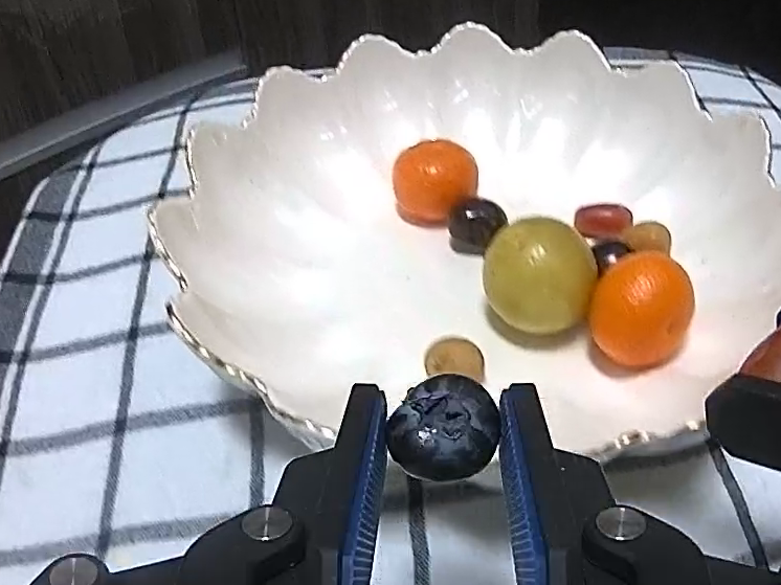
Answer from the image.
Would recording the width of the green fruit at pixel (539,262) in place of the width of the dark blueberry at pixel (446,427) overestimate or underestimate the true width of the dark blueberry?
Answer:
Overestimate.
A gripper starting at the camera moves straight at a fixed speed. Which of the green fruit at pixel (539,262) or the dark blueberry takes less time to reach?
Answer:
The dark blueberry.
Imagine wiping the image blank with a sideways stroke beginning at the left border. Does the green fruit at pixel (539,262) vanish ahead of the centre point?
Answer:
No.
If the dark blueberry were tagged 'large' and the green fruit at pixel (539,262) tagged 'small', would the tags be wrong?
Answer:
Yes.
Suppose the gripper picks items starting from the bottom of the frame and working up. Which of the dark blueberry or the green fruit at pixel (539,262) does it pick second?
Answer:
The green fruit.
